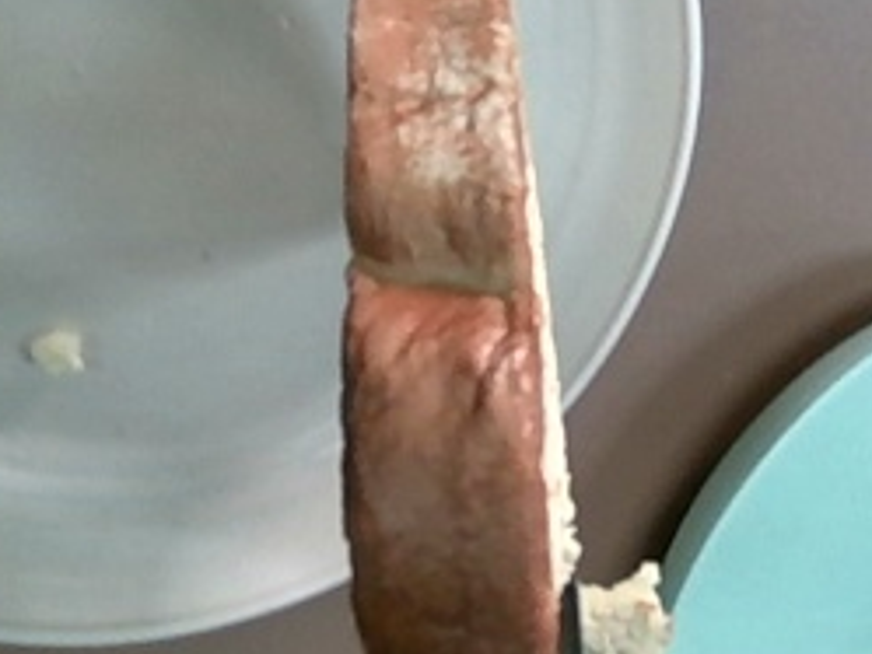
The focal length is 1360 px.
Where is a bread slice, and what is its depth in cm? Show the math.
Location: (460, 494)
Edges: (350, 298), (545, 285)
Span in the image = √((545 - 350)² + (298 - 285)²) = 195 px
True span ≈ 1.7 cm
Distance = focal length · true span / span in the image = 1360 · 1.7 / 195 = 11.9 cm
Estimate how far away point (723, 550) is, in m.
0.391
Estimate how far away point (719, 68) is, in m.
0.332
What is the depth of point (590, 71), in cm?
29.8
